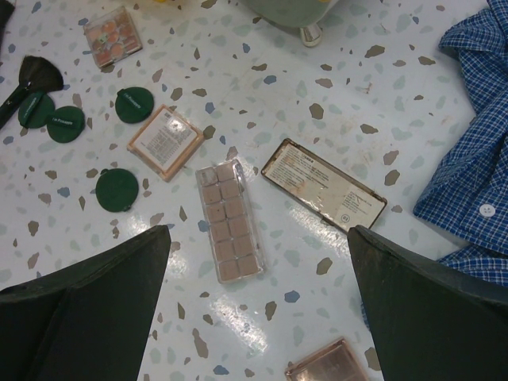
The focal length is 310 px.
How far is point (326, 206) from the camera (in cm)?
32.7
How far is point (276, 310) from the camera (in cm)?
32.2
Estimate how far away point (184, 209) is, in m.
0.360
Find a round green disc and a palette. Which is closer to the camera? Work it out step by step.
Round green disc: pixel (117, 188), depth ≈ 37.2 cm
Palette: pixel (236, 250), depth ≈ 33.0 cm
Compare the depths: 33.0 < 37.2
Closer: palette
